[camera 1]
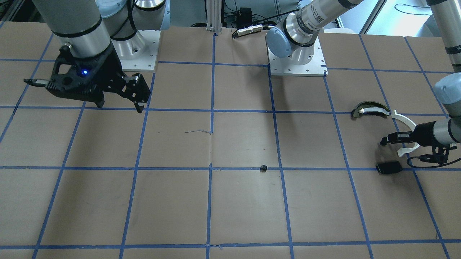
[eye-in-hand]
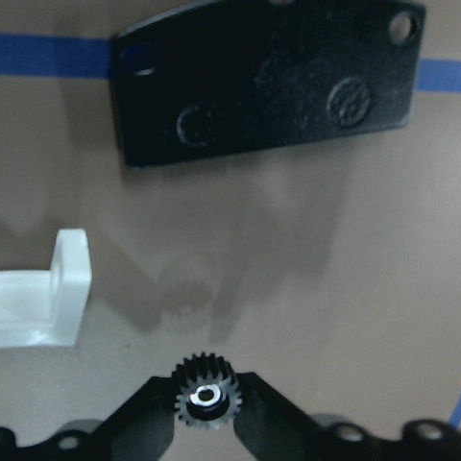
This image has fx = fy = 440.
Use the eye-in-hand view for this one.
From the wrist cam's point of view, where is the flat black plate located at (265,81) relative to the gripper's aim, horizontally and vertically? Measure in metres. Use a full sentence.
Lining up the fingers on the flat black plate located at (265,81) means moving them 0.014m right and 0.102m up.
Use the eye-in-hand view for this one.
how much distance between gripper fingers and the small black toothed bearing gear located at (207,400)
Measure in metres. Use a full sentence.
From the fingertips, the distance to the small black toothed bearing gear located at (207,400) comes to 0.018m.
